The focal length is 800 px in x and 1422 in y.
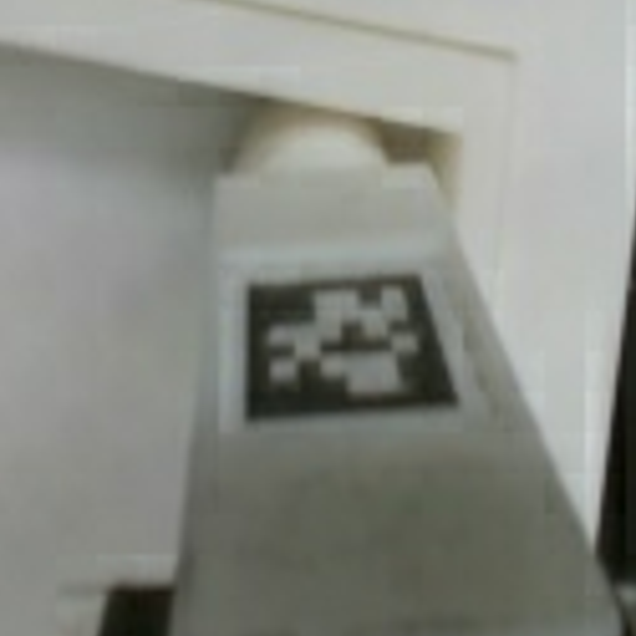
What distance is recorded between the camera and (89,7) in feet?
0.365

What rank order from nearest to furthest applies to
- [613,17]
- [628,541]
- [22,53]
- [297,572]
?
[297,572] < [613,17] < [22,53] < [628,541]

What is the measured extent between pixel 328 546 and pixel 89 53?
0.203ft

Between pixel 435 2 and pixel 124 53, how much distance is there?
4.5cm

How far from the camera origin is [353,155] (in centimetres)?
12.0

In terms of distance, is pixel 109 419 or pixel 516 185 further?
pixel 109 419

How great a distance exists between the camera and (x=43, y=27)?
0.111m

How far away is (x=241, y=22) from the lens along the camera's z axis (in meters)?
0.113

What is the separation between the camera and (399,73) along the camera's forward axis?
11.5 cm

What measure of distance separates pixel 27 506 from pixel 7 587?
0.011 meters

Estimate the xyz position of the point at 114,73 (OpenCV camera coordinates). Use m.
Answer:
(-0.036, -0.024, 0.139)

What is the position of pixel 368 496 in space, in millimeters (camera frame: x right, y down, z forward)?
(5, 9, 72)

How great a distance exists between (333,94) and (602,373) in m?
0.049

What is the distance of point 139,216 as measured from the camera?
0.473ft

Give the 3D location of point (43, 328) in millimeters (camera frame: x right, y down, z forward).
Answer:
(-50, 1, 147)

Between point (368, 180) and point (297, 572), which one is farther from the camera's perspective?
point (368, 180)

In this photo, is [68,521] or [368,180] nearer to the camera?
[368,180]

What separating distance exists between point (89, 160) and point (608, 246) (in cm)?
8.7

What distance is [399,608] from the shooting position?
6.7cm

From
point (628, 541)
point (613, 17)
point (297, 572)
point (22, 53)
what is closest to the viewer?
point (297, 572)

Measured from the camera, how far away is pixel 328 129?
12.0 cm

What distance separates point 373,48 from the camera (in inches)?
4.50

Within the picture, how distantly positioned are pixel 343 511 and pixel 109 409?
8.8 centimetres
